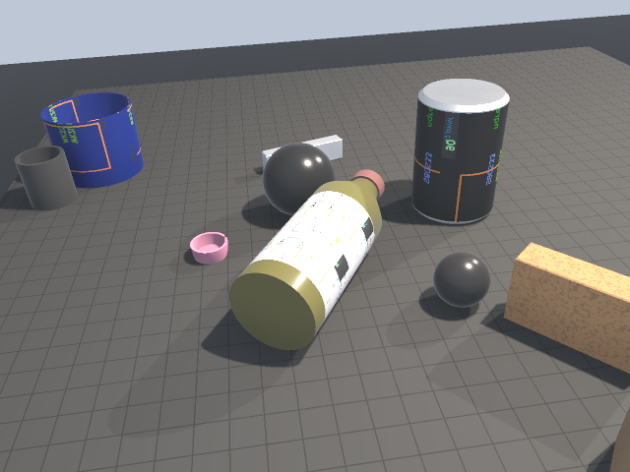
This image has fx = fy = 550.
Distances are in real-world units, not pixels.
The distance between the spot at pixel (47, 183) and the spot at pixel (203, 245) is 17.9 cm.
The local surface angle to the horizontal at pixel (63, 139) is 89°.
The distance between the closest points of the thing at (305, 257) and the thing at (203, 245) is 5.8 cm.
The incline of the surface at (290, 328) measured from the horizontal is 90°.
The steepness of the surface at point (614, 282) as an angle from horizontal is 0°.
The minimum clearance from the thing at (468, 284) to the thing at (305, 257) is 5.2 cm.
